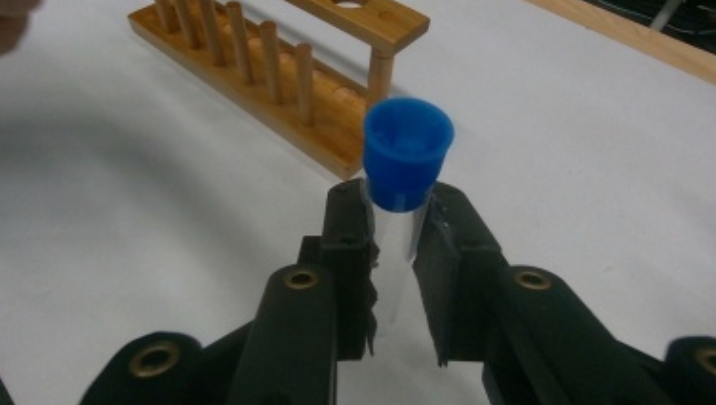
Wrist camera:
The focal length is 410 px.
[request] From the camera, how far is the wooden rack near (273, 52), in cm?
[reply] About 24.9 cm
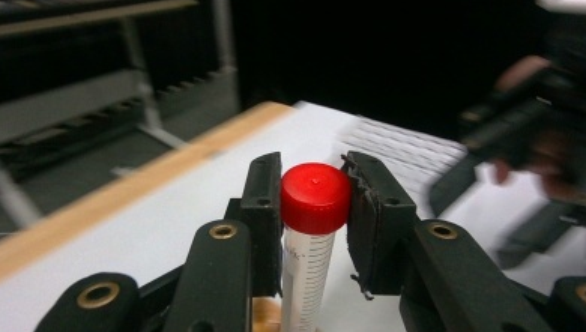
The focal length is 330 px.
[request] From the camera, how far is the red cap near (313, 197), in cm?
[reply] About 9.1 cm
